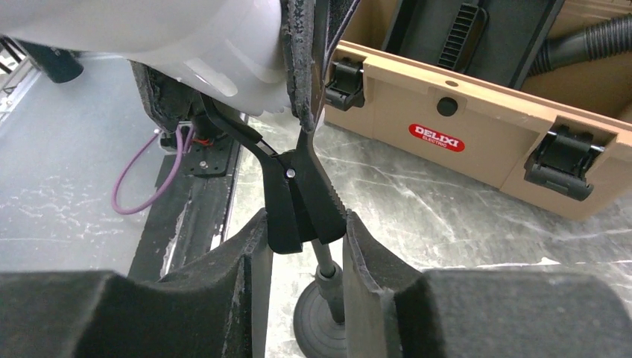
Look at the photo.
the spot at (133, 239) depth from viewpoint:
18.2in
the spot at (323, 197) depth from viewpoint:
5.0in
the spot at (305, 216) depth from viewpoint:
5.1in
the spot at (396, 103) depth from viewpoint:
16.9in
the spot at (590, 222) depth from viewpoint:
16.7in
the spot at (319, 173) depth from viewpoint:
4.9in
